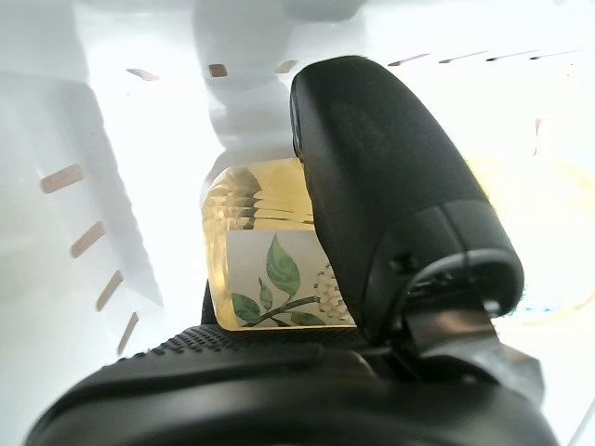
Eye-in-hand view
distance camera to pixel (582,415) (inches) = 9
